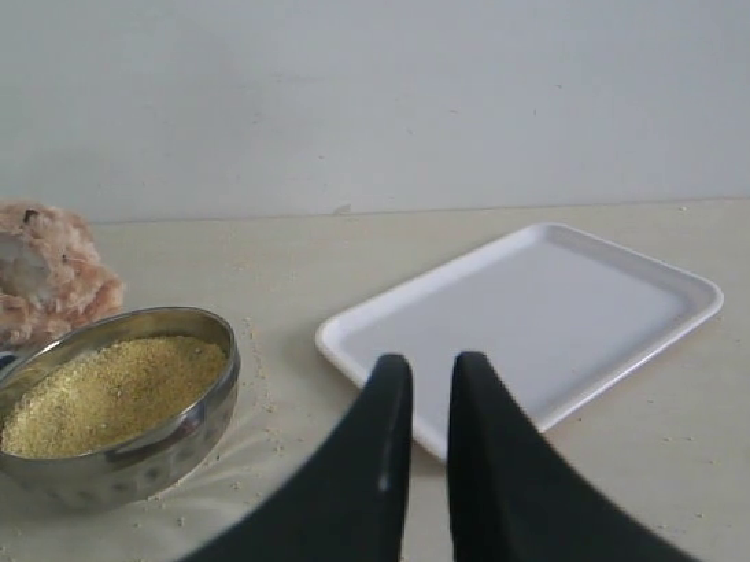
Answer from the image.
Q1. Required end-effector translation to the round metal bowl at (x=126, y=472)?
A1. Left by 0.154 m, down by 0.169 m and forward by 0.181 m.

Q2. depth of the white tray at (x=568, y=310)
A2. 0.515 m.

Q3. Sideways, where's the white tray at (x=568, y=310) compared to the fingertips?
A3. Right by 0.105 m.

